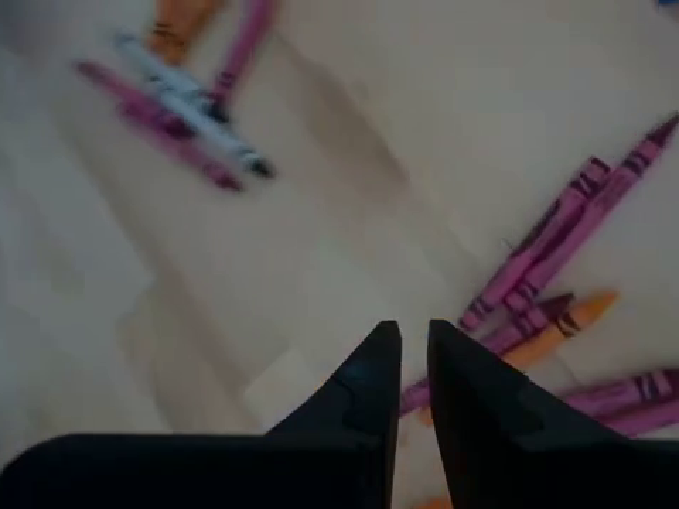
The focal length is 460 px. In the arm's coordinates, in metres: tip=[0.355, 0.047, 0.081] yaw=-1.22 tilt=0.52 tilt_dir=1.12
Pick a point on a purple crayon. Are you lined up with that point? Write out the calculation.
Purple crayon: pixel (532, 320)
Spot straight below the gripper: (473, 303)
Gap right in the image ≈ 0.023 m
Gap up in the image ≈ -0.006 m
Image right, in the arm's axes = (cos(yaw), sin(yaw)) = (cos(-1.22), sin(-1.22)) = (0.344, -0.939)
Image up, in the arm's axes = (-sin(yaw), cos(yaw)) = (0.939, 0.344)
Move = gap right * image right + gap up * image up = 0.023 * (0.344, -0.939) + (-0.006) * (0.939, 0.344) = (0.002, -0.024) m
New position = tip + move = (0.355, 0.047) + (0.002, -0.024) = (0.357, 0.023) m
Distance to move = sqrt(0.002^2 + (-0.024)^2) = 0.024 m
Lined up (within 0.02 m)? 0.024 >= 0.02, so no
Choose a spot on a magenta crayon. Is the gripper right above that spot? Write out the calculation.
Magenta crayon: pixel (583, 188)
Spot straight below the gripper: (473, 303)
Gap right in the image ≈ 0.042 m
Gap up in the image ≈ 0.045 m
Image right, in the arm's axes = (cos(yaw), sin(yaw)) = (cos(-1.22), sin(-1.22)) = (0.344, -0.939)
Image up, in the arm's axes = (-sin(yaw), cos(yaw)) = (0.939, 0.344)
Move = gap right * image right + gap up * image up = 0.042 * (0.344, -0.939) + 0.045 * (0.939, 0.344) = (0.057, -0.024) m
New position = tip + move = (0.355, 0.047) + (0.057, -0.024) = (0.412, 0.023) m
Distance to move = sqrt(0.057^2 + (-0.024)^2) = 0.062 m
Lined up (within 0.02 m)? 0.062 >= 0.02, so no
